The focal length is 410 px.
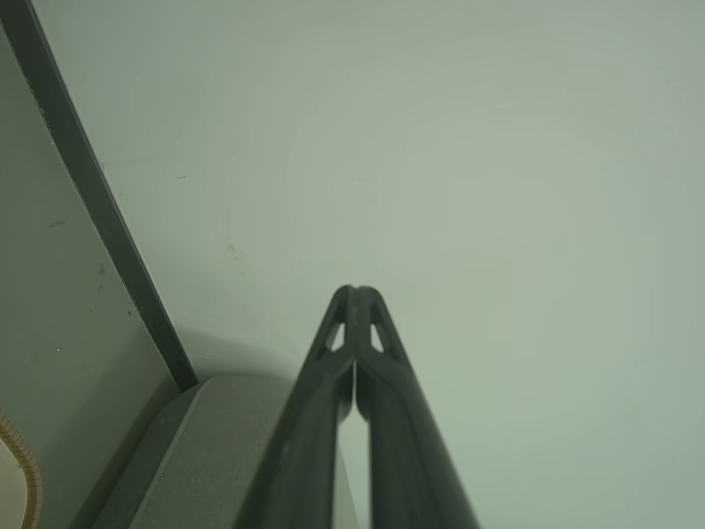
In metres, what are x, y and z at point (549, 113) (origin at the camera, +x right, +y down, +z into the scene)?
(0.236, -0.179, 0.486)

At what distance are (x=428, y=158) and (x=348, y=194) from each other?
0.118 meters

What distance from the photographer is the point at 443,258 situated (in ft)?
1.996

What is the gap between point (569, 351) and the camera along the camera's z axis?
0.657m

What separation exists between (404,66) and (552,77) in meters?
0.168

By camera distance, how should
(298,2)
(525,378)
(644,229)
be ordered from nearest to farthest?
(298,2)
(644,229)
(525,378)

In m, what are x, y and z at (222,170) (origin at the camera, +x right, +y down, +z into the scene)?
(-0.178, -0.131, 0.581)

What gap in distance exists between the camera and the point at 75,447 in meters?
0.591

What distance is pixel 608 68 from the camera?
45.2 centimetres

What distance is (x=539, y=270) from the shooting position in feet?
1.947

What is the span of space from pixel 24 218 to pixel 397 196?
0.496m

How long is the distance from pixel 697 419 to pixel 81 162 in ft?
3.582

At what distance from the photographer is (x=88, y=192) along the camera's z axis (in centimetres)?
62.0

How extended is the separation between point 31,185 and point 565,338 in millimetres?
810

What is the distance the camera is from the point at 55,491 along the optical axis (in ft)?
1.811

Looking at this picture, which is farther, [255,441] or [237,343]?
[237,343]

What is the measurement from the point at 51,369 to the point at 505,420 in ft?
2.492

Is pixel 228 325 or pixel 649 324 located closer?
pixel 649 324

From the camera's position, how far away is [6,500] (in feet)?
1.152

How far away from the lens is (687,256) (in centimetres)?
54.4

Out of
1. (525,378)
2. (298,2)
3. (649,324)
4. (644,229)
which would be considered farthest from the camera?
(525,378)

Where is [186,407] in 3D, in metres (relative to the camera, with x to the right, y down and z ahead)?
(-0.289, 0.252, 0.710)

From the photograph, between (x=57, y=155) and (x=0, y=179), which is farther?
(x=57, y=155)
